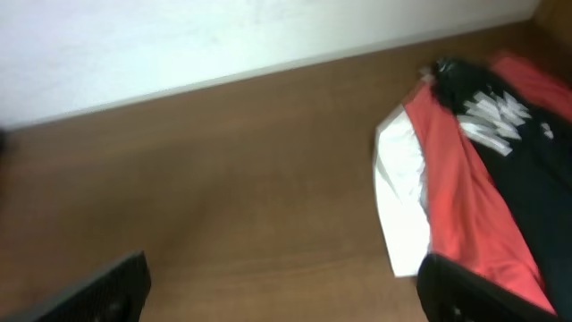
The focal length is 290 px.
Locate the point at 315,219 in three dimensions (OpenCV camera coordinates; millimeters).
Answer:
(46, 85, 414)

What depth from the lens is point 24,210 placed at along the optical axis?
51.2 centimetres

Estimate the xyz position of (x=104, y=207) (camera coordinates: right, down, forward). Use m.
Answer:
(-0.303, 0.081, 0.487)

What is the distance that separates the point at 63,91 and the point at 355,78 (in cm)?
60.0

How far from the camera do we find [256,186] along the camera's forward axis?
0.462 metres

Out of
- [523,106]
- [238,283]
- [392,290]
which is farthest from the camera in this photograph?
[523,106]

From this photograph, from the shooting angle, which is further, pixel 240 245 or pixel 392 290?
pixel 240 245

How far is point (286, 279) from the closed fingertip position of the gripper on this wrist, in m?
0.304

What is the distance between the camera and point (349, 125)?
19.70 inches

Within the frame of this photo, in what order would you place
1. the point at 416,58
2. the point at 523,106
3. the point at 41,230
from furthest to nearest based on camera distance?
the point at 416,58
the point at 41,230
the point at 523,106

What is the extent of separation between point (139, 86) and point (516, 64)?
0.729 metres

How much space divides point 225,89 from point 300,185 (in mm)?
288

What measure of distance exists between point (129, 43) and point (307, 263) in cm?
50.1

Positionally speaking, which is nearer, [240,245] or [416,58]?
[240,245]

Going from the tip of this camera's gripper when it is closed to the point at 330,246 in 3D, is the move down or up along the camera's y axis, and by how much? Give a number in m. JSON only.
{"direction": "down", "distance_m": 0.081}

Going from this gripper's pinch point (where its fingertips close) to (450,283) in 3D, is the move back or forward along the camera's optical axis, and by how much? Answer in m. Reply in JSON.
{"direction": "back", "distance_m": 0.017}

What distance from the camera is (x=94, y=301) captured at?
68 mm

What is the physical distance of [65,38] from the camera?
51.3cm

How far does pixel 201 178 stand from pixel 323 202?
0.210 m

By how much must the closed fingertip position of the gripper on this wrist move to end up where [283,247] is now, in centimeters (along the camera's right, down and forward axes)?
(0.1, 8.5, 30.4)

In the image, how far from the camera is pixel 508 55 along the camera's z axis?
54.5 cm

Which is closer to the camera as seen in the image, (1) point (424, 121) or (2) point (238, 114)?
(1) point (424, 121)

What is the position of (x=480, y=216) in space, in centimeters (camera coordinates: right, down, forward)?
(25.3, 7.3, 36.9)

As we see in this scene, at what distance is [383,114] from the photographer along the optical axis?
504 millimetres

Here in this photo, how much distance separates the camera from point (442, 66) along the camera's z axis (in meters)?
0.504

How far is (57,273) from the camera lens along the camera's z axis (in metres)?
0.431

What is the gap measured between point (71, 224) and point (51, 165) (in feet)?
0.545
